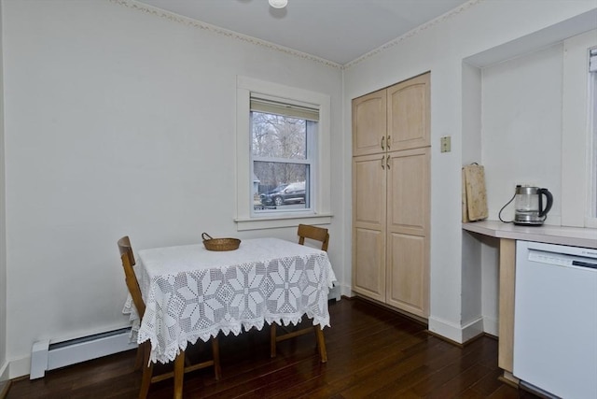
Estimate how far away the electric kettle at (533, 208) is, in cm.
210.0
